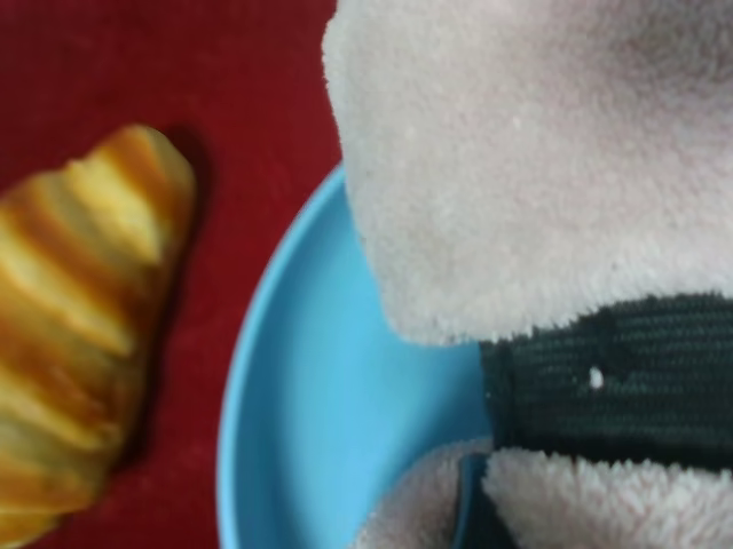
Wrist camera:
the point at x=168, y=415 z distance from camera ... 0.193 metres.
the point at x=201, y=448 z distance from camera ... 0.190 metres.
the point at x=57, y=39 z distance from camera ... 0.218 metres.
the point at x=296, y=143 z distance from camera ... 0.203 metres.
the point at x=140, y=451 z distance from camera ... 0.192 metres.
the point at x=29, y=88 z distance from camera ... 0.216 metres.
